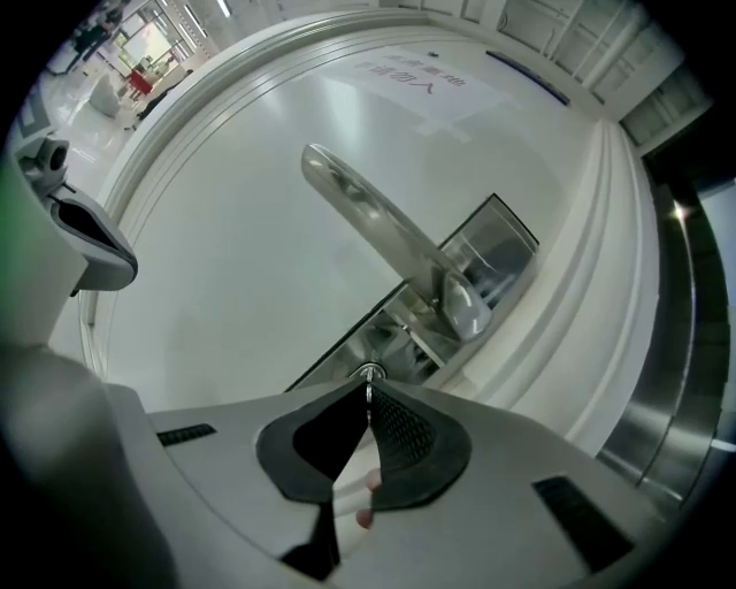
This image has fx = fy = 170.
1. Quick one: depth of the round lock cylinder @ [368, 372]?
Close to 12.4 centimetres.
2. I want to know how far the steel lock plate @ [489, 259] is from the silver lever handle @ [374, 224].
approx 11.4 centimetres
3. How far are point [317, 154] and the round lock cylinder @ [368, 372] from each other?
approx 14.3 centimetres
